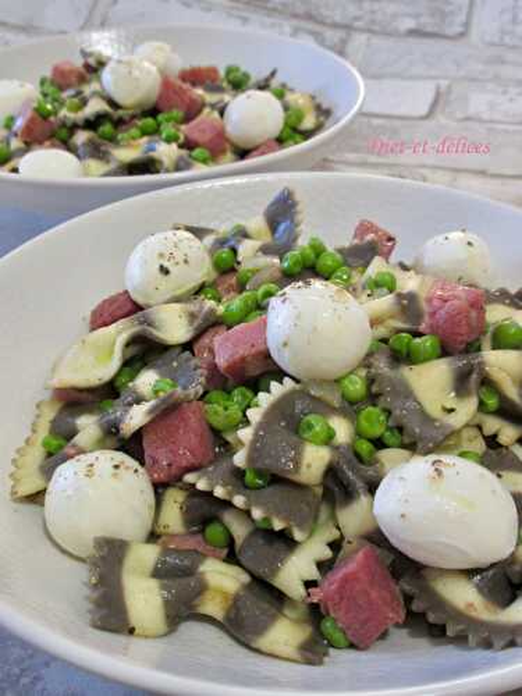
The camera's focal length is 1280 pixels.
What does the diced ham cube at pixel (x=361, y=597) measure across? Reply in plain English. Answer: Looks like 1.8 cm.
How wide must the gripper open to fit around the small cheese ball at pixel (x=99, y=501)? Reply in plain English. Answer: About 2.5 cm.
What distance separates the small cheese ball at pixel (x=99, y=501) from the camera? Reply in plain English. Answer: 28.4 cm.
